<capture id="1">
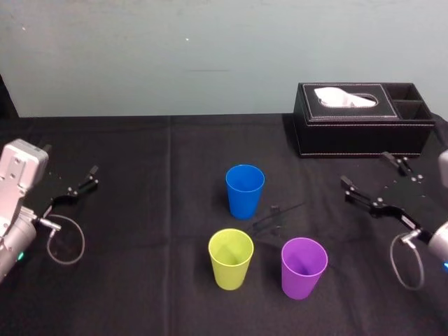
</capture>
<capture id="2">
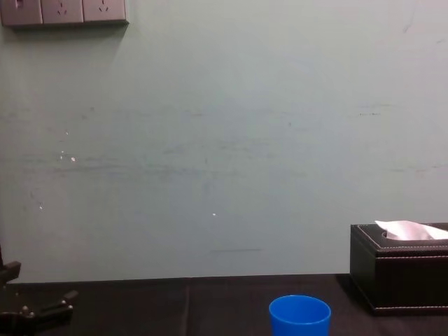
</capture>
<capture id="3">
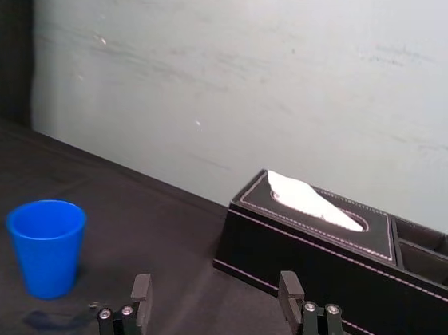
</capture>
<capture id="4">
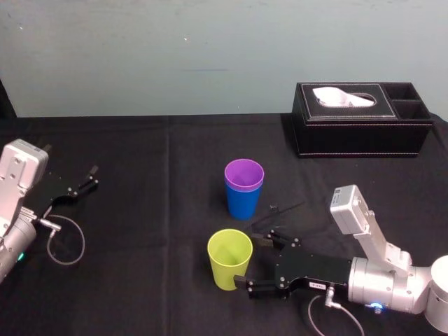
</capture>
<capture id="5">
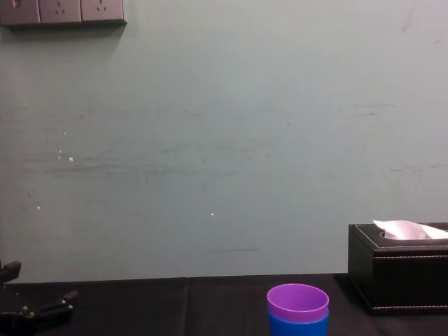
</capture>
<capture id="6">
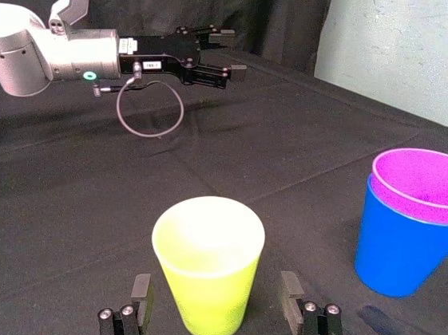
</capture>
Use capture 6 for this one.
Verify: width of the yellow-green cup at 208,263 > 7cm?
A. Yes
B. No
B. No
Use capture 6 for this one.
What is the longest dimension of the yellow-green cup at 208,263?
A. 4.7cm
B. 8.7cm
B. 8.7cm
